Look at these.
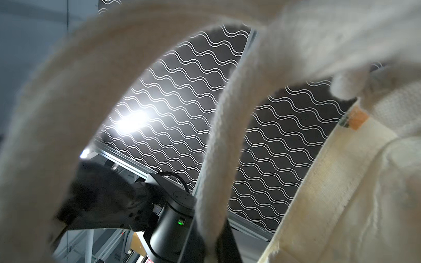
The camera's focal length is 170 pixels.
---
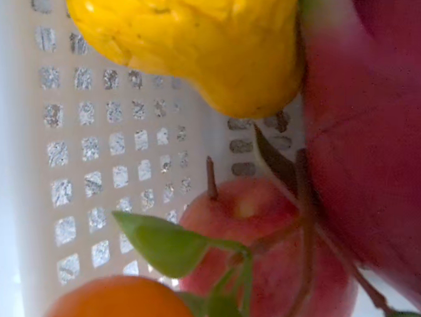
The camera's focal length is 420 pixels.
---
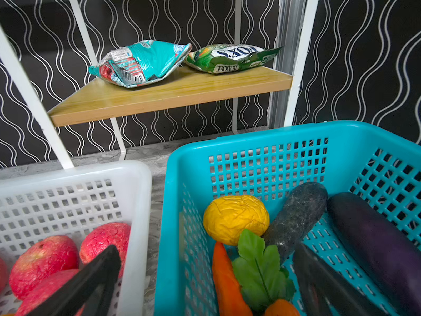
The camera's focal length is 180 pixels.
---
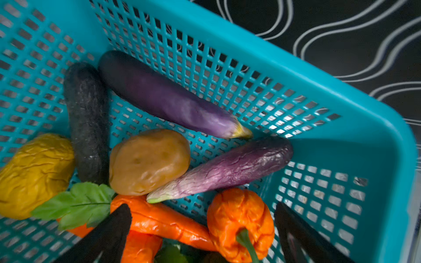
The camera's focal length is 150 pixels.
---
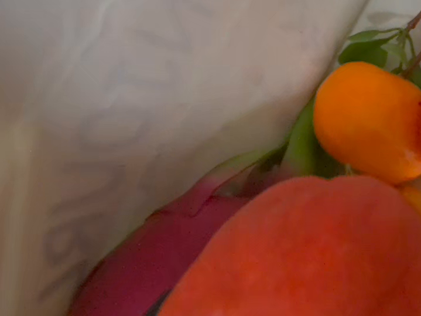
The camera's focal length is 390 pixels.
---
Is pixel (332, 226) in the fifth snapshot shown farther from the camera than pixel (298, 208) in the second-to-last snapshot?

Nope.

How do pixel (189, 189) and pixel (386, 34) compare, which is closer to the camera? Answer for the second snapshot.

pixel (386, 34)

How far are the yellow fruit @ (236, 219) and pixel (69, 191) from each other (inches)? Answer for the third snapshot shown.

7.6

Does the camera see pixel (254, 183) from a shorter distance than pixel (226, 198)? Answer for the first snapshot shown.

Nope.

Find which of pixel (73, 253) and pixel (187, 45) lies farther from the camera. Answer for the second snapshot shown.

pixel (73, 253)

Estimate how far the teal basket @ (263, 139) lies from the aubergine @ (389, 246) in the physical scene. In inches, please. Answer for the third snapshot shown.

5.9

